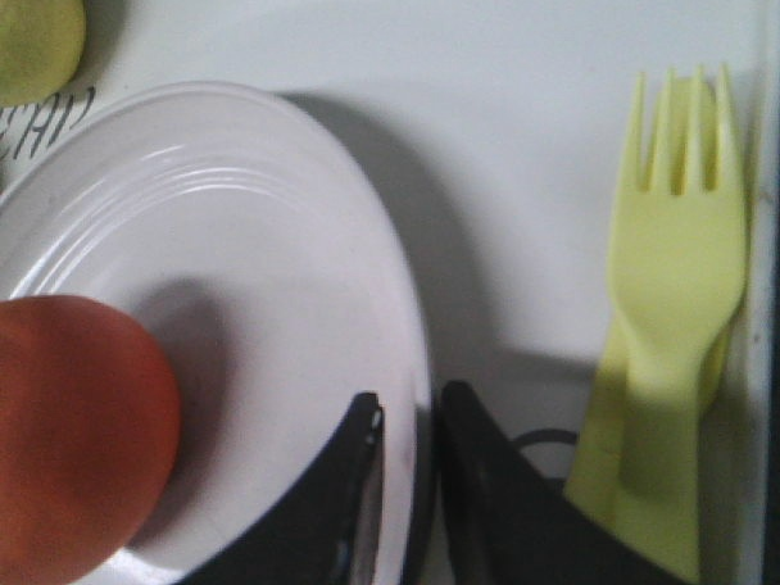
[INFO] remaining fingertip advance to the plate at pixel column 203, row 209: 76 millimeters
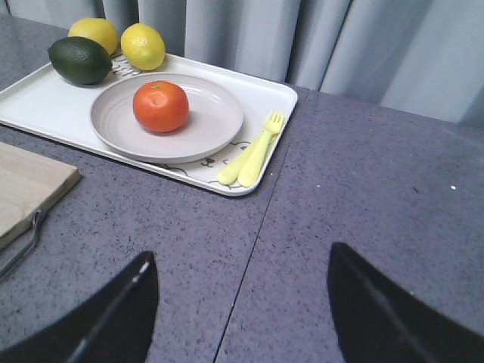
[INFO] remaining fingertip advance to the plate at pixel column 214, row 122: 414 millimeters
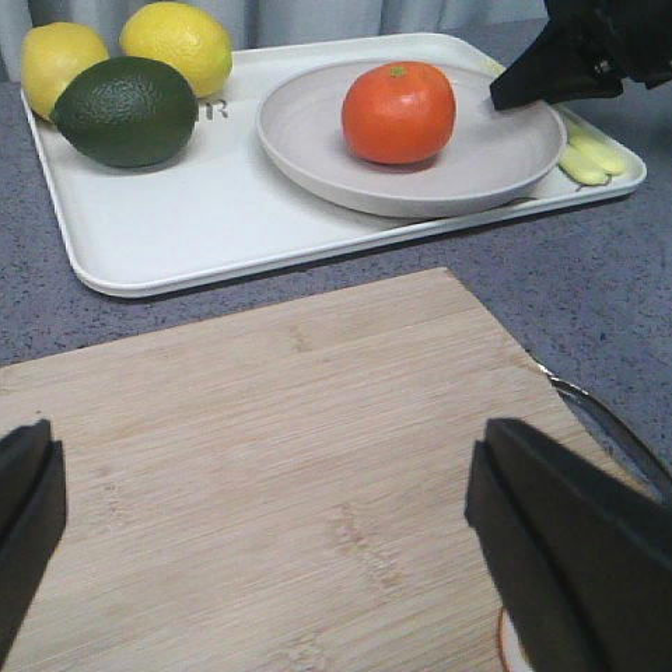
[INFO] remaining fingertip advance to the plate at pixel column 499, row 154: 385 millimeters
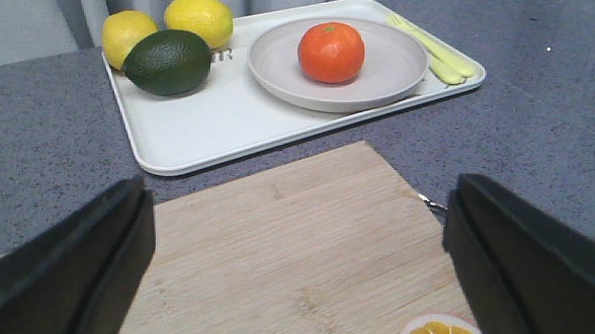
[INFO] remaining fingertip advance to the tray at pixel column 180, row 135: 317 millimeters
